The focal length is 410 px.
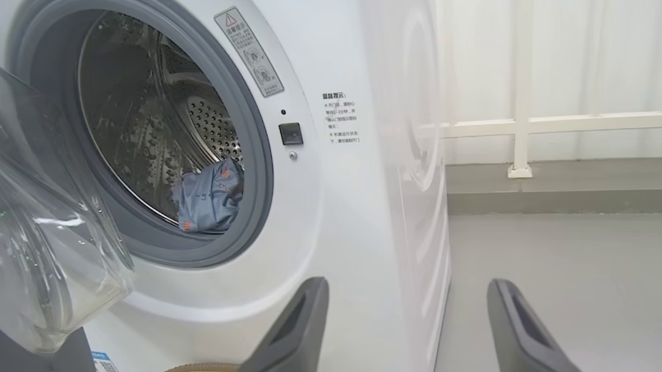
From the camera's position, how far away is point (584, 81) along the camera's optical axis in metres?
0.991

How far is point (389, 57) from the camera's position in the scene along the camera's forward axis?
387 mm

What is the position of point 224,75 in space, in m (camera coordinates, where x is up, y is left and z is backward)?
(0.104, 0.101, -0.410)

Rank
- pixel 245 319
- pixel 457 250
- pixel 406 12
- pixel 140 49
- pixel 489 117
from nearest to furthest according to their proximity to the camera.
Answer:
pixel 406 12, pixel 245 319, pixel 140 49, pixel 457 250, pixel 489 117

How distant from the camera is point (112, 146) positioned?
630 mm

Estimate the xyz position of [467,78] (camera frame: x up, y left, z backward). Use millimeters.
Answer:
(293, -368, -1075)

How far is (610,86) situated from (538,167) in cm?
28.6

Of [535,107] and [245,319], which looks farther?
[535,107]

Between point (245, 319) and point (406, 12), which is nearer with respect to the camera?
point (406, 12)

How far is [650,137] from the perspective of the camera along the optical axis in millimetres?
1019

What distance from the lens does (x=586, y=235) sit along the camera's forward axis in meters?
0.883

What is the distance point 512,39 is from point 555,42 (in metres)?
0.112

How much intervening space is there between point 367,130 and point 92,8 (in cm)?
29.8

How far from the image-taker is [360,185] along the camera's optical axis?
1.267 feet

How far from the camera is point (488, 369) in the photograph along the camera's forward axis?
599 millimetres

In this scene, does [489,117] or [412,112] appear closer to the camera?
[412,112]

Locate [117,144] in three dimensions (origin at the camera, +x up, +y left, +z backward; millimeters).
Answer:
(57, 312, -641)

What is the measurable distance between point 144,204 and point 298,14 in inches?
15.90

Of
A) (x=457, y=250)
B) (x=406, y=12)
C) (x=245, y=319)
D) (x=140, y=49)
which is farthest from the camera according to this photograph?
(x=457, y=250)

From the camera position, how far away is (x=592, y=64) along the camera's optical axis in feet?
3.162

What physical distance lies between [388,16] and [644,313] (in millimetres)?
683

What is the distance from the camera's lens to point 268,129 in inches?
16.50

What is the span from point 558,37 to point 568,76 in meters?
0.104
